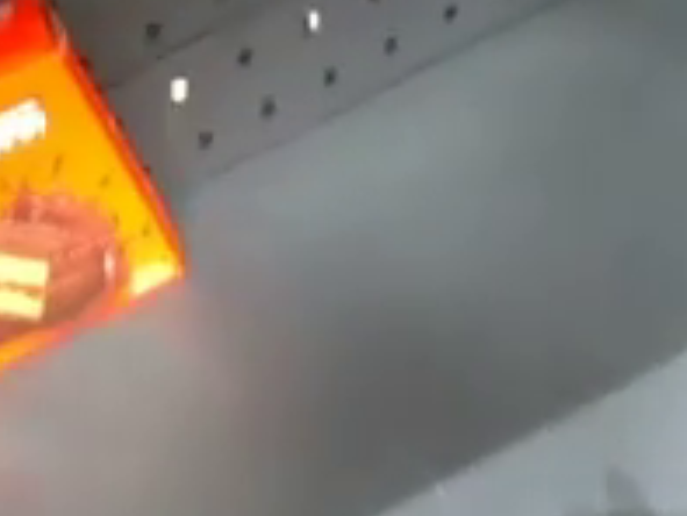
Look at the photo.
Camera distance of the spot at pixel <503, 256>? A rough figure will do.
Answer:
36 cm
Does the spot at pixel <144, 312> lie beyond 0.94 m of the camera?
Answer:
no
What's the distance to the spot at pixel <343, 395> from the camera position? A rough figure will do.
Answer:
34 cm
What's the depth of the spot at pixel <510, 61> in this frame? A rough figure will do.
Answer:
41 cm
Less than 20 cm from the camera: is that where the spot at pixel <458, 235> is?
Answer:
no
